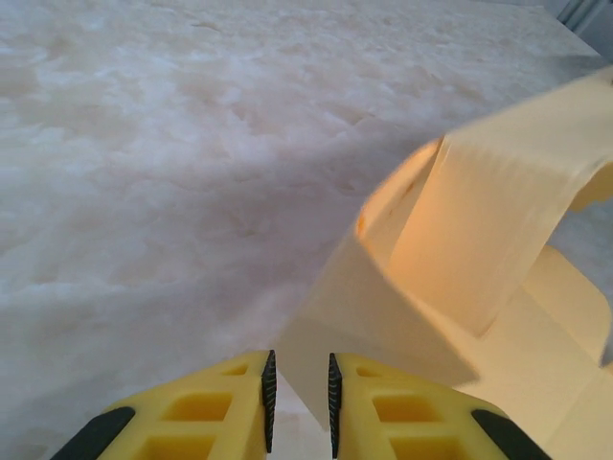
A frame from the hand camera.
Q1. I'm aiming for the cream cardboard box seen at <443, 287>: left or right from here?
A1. right

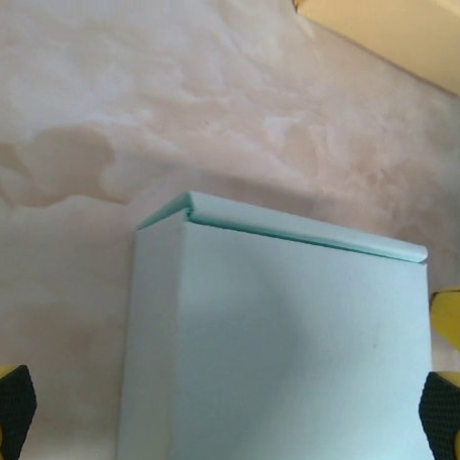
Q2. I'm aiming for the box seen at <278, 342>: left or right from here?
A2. right

